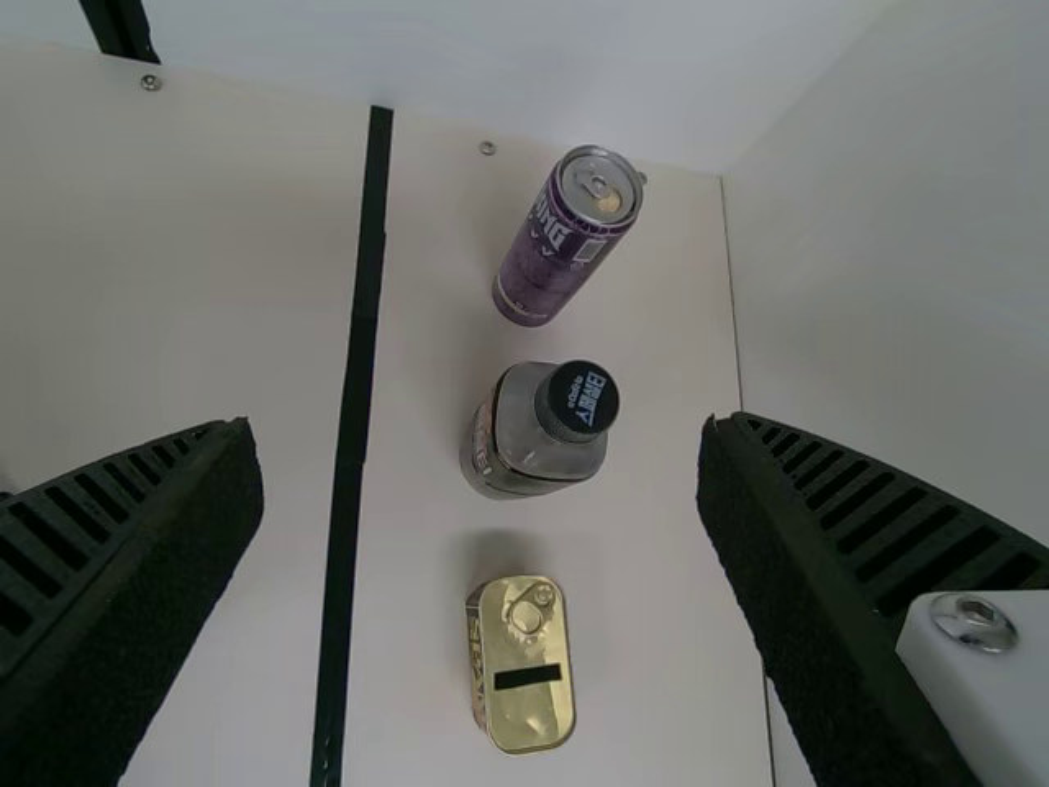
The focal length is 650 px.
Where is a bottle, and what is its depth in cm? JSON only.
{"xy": [536, 438], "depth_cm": 33.7}
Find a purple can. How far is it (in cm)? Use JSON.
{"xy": [587, 204], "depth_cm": 36.9}
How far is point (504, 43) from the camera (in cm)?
46.4
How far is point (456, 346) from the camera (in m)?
0.482
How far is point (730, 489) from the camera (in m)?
0.095
